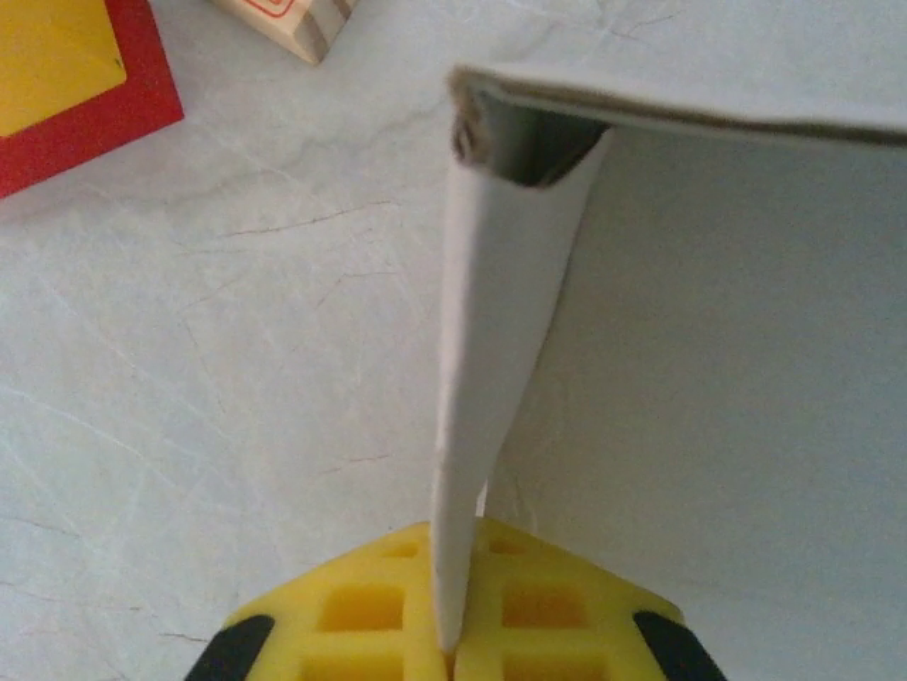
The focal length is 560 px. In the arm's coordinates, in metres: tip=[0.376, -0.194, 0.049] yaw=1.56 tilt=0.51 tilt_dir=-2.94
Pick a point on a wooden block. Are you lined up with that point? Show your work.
Wooden block: at (291, 21)
Spot straight below the gripper: (465, 508)
Offset right in the picture ≈ -0.034 m
Offset up in the picture ≈ 0.103 m
Picture right, in the arm's axes = (cos(yaw), sin(yaw)) = (cos(1.56), sin(1.56)) = (0.011, 1.000)
Picture up, in the arm's axes = (-sin(yaw), cos(yaw)) = (-1.000, 0.011)
Move = offset right * picture right + offset up * picture up = -0.034 * (0.011, 1.000) + 0.103 * (-1.000, 0.011) = (-0.103, -0.033) m
Goal = tip + move = (0.376, -0.194) + (-0.103, -0.033) = (0.273, -0.227) m
Length of the move = sqrt((-0.103)^2 + (-0.033)^2) = 0.108 m
Lined up (within 0.02 m)? 0.108 >= 0.02, so no
